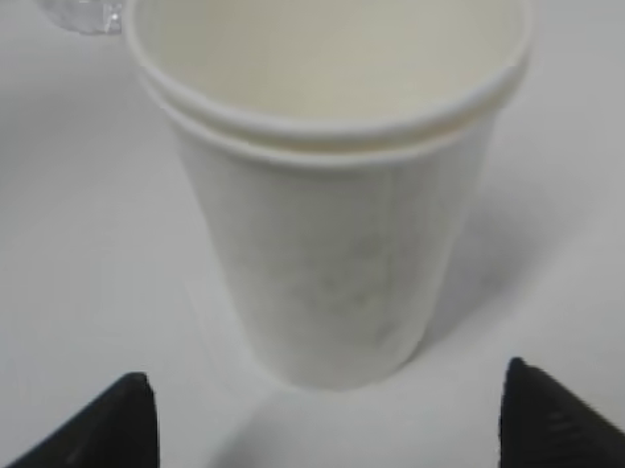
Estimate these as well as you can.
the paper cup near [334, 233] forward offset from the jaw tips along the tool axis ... 0.013 metres
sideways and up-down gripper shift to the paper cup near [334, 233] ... right 0.001 metres, up 0.031 metres
